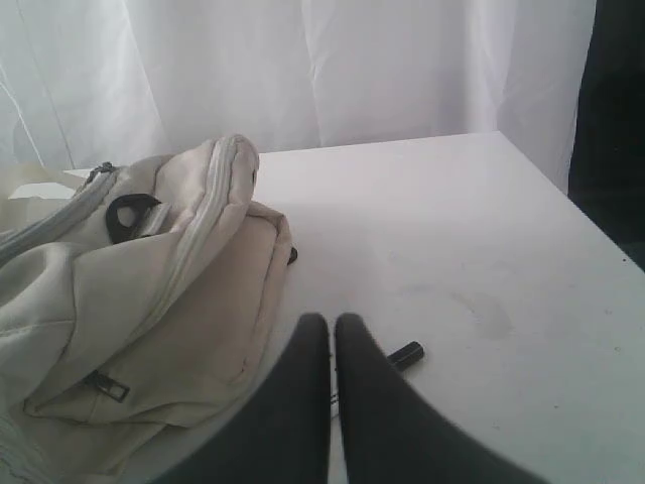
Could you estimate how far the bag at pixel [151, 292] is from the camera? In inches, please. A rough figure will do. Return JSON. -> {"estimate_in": 10}
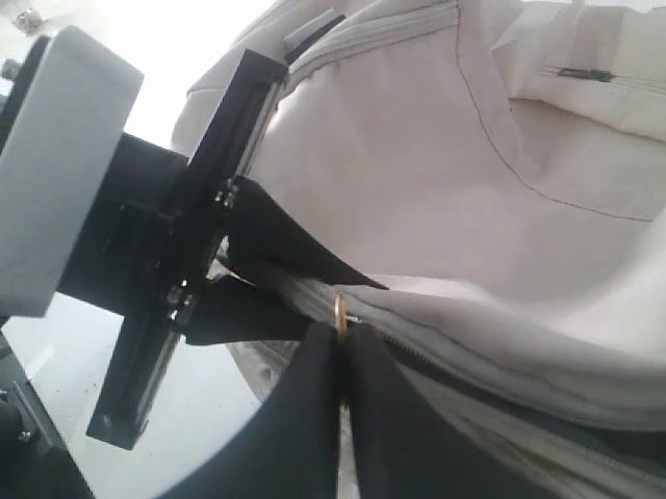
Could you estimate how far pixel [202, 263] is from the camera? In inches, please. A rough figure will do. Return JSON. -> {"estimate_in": 7}
